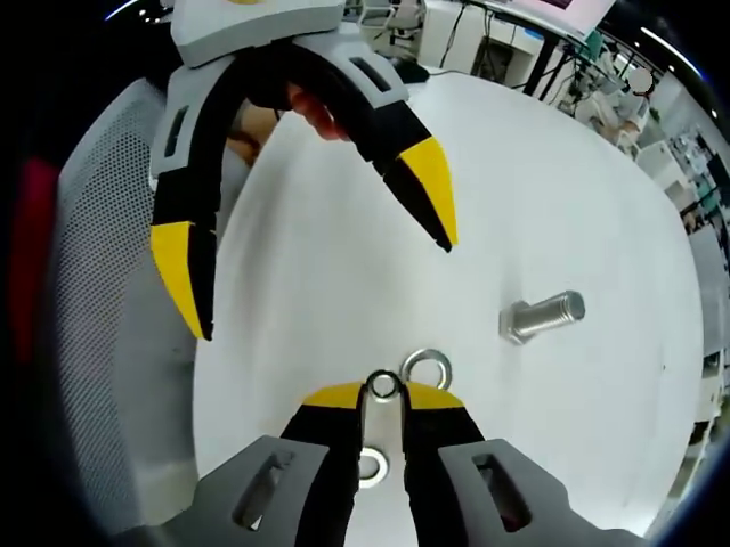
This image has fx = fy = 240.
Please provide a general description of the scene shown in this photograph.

Two grippers with yellow and black tips are positioned over a white table, and the lower one holds a small metal ring between its jaws. A metal bolt and further metal rings lie on the table. The background shows an indoor workspace with desks, chairs and cables.

How far does the camera sit from the small washer at (382, 384)? (Unit: inches) Round it.

5 inches

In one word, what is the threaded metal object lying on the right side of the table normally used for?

Fastening

What is the depth value of the large washer at (426, 370)? (Unit: inches) Round it.

6 inches

Which is the more faraway one, the surface at (440, 245) or the surface at (218, 390)?

the surface at (218, 390)

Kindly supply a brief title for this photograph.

Grippers Handling Metal Hardware

